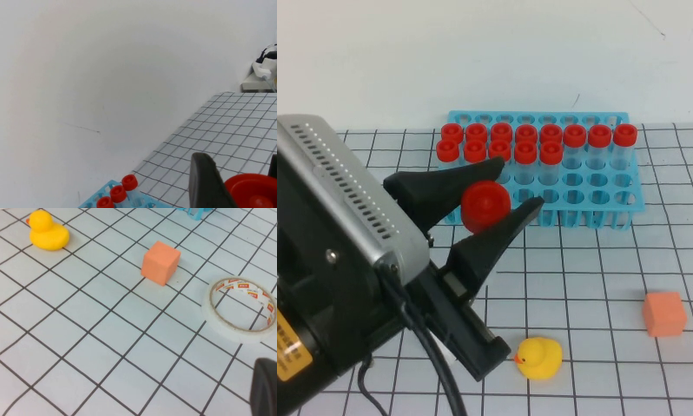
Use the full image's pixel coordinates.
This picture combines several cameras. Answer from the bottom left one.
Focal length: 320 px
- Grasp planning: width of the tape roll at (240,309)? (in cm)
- Best guess: 9.1 cm.
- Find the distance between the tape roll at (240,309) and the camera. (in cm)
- The tape roll at (240,309) sits about 42.0 cm away.
